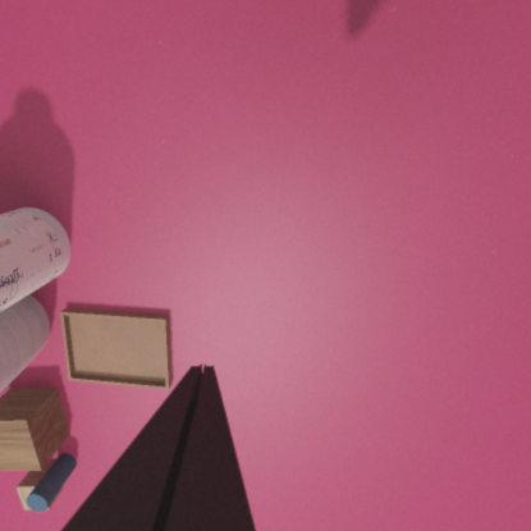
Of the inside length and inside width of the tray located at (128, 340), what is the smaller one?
About 2.4 inches
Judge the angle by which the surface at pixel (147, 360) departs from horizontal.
About 0°
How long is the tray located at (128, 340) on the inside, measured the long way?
About 3.5 inches
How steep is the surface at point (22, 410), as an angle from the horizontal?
About 90°
